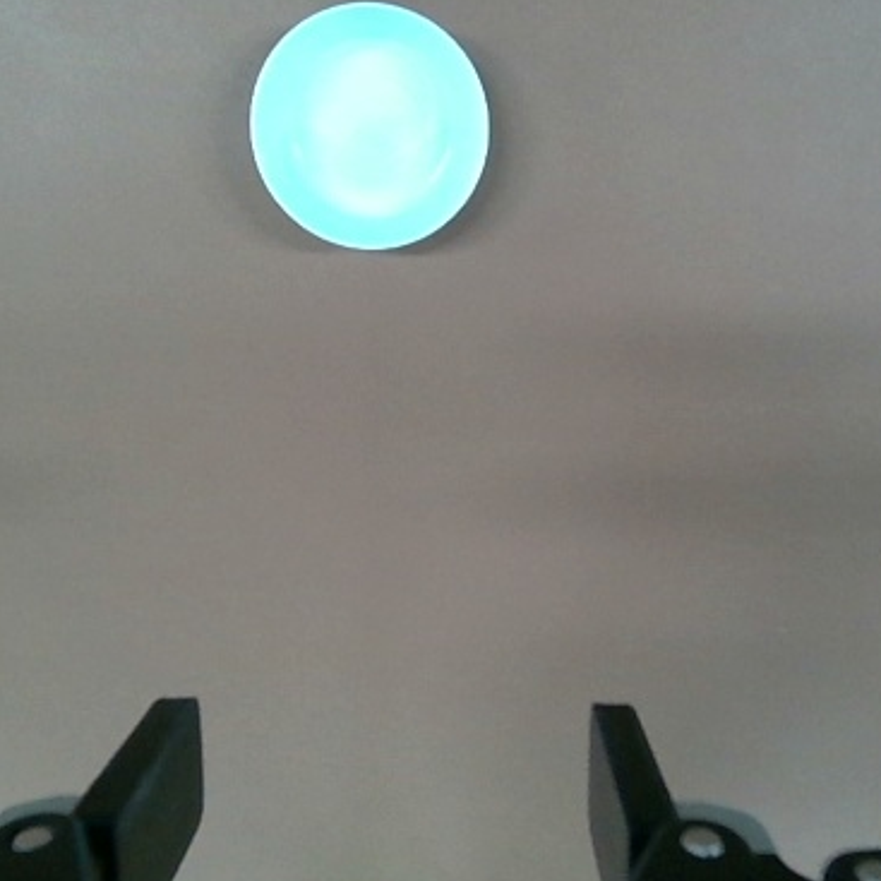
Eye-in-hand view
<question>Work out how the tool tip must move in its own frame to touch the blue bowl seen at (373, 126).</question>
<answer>left by 3.4 centimetres, up by 17.2 centimetres and forward by 36.3 centimetres</answer>
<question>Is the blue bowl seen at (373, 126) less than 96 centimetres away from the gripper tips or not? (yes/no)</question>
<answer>yes</answer>
